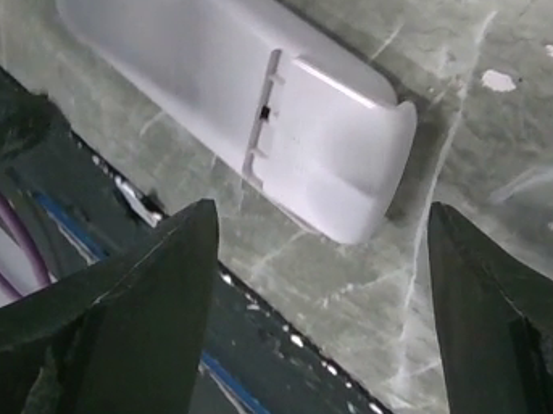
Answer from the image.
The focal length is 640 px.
Question: Which is the closer of the two, the spot at (41,298) or the spot at (220,178)? Return JSON.
Answer: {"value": "spot at (41,298)"}

Question: What's the z-distance of the spot at (403,73) from the camera (m)? Return JSON.
Answer: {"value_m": 0.159}

Question: Please give distance of the spot at (178,377) from the spot at (403,73). [m] Return JSON.
Answer: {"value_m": 0.091}

Question: Check whether the spot at (178,377) lies at a greater depth than the spot at (394,358). Return JSON.
Answer: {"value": false}

Question: How far does the spot at (241,332) lie from the point of view of this shot (m)? Return JSON.
Answer: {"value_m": 0.276}

Question: What's the spatial distance between the spot at (241,332) and the spot at (394,358) (m)? Return JSON.
Answer: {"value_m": 0.081}

